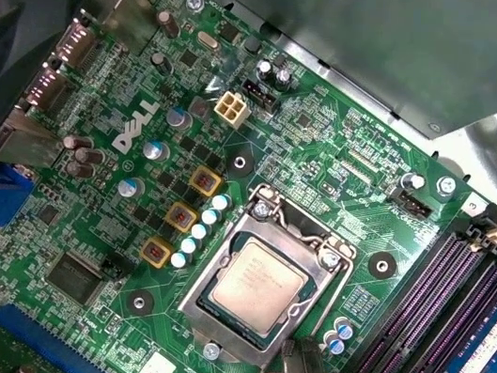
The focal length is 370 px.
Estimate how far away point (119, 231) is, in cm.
16.3
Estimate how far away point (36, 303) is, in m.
0.16
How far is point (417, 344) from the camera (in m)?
0.16
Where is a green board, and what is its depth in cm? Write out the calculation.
Location: (333, 158)
Edge pixels: (104, 368), (314, 74)
Apparent size = √((314 - 104)² + (368 - 74)²) = 361 px
Physical size ≈ 15.9 cm
Distance = focal length · physical size / apparent size = 370 · 15.9 / 361 = 16.3 cm
